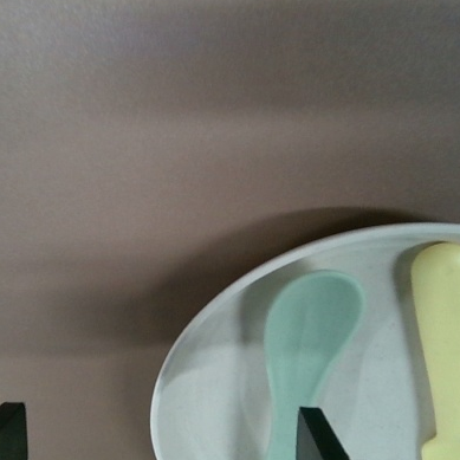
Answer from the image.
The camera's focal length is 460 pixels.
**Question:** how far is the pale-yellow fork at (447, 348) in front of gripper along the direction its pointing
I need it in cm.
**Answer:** 2.7

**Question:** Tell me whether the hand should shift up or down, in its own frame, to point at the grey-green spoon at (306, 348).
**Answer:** up

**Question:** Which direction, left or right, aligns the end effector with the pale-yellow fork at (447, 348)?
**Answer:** right

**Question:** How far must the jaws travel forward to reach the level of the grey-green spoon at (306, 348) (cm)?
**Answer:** 2.8

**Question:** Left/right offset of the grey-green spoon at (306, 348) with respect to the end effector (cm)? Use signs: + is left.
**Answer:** -5.8

